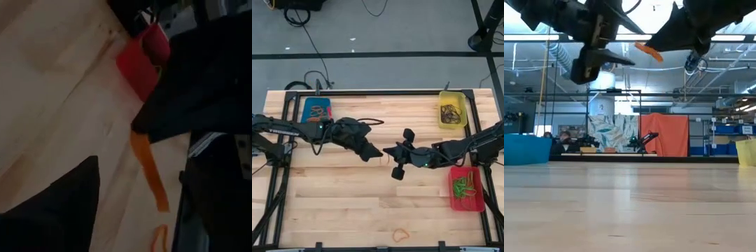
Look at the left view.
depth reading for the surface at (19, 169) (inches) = 9.9
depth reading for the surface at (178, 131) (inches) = 4.5
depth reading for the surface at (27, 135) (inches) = 10.6
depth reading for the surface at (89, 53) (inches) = 15.3
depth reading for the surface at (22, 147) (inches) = 10.3
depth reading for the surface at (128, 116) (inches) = 16.9
